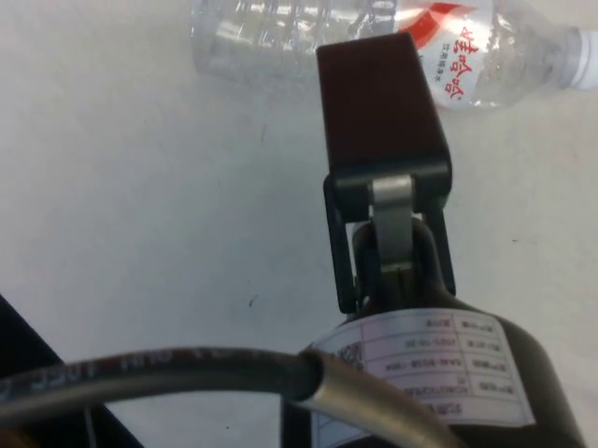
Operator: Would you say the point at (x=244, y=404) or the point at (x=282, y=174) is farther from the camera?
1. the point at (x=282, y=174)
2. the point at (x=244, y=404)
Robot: 2.
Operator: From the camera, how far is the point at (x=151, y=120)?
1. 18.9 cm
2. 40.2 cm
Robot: 2.
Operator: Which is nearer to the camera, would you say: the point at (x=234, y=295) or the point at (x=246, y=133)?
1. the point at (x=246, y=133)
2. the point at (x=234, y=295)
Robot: 1.
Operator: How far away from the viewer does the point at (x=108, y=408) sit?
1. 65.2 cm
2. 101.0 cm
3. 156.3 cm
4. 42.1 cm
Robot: 1.
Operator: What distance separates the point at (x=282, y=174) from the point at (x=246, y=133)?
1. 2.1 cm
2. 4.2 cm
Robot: 2.
